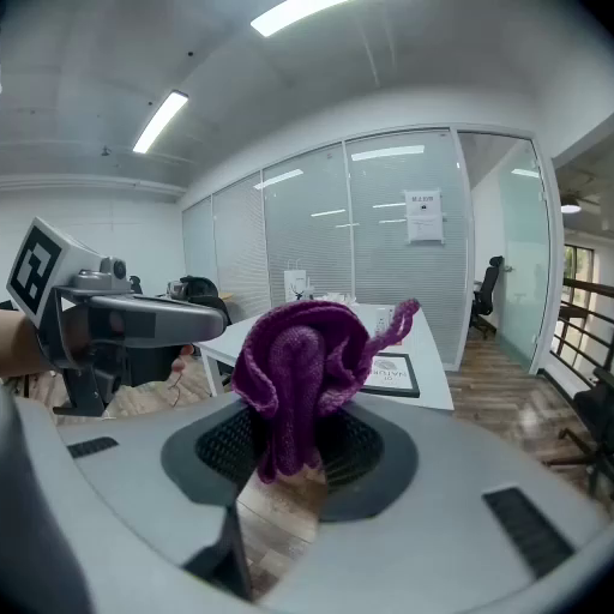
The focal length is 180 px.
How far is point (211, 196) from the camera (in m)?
2.724
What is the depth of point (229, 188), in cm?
248.9
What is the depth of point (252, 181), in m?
2.253
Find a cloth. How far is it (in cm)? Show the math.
Position in the image: (306, 356)
Edges: (252, 330), (350, 397)
Span in the image = sqrt((350 - 252)^2 + (397 - 330)^2) = 119 px
Physical span: about 5.7 cm
Distance from the camera = focal length * physical span / span in the image = 180 * 5.7 / 119 = 8.6 cm
